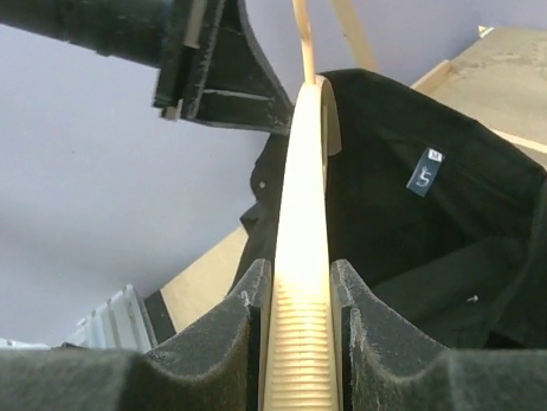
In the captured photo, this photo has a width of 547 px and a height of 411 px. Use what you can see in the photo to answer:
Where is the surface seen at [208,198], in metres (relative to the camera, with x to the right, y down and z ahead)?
(-0.098, -0.010, 0.729)

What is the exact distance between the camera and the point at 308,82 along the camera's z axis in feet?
0.73

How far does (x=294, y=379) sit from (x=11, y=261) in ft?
2.14

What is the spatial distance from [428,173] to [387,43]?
0.46m

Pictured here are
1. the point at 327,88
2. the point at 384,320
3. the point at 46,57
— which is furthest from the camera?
the point at 46,57

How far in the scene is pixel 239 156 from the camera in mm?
722

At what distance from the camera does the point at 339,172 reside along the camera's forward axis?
0.36m

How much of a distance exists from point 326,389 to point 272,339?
19 millimetres

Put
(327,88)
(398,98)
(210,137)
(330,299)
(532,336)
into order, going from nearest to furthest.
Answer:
(330,299)
(327,88)
(532,336)
(398,98)
(210,137)

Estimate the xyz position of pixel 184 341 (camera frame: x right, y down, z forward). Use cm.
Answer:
(-1.6, 2.5, 8.4)

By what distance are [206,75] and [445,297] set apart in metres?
0.24

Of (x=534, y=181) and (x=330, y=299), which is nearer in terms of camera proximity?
(x=330, y=299)

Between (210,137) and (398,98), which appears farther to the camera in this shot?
(210,137)

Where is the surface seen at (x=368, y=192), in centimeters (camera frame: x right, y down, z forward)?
(7.7, -1.0, 36.9)

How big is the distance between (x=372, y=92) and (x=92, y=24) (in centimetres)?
19.3

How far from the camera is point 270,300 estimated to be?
0.412ft

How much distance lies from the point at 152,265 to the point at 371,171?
47.2cm

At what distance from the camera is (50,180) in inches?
24.80

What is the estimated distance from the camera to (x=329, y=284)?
13.1 cm

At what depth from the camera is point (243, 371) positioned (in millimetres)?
82

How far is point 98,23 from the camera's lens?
26.4 centimetres

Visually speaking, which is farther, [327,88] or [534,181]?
[534,181]

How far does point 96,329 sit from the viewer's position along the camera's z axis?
2.300ft
